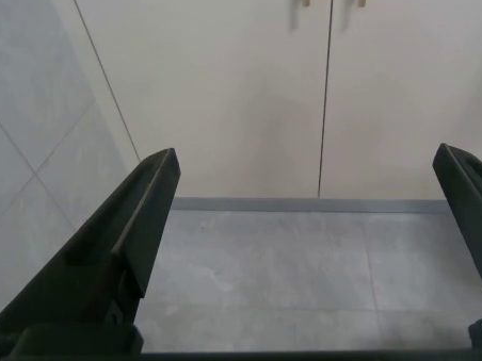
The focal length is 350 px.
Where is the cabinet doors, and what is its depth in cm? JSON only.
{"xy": [321, 74], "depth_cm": 62.5}
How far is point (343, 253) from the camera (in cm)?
89.5
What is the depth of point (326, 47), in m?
0.588
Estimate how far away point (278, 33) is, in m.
0.572
